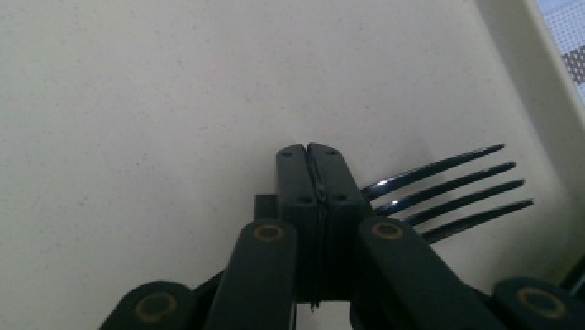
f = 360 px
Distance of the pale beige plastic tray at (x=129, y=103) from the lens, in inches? ~4.3 inches
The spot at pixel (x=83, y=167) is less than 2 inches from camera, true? nope
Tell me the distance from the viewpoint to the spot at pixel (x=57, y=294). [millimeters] ~106 millimeters
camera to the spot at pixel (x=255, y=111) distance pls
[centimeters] ~11.4 centimeters
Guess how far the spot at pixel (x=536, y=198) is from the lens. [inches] ~4.9 inches
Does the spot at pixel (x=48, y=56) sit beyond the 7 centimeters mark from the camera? yep
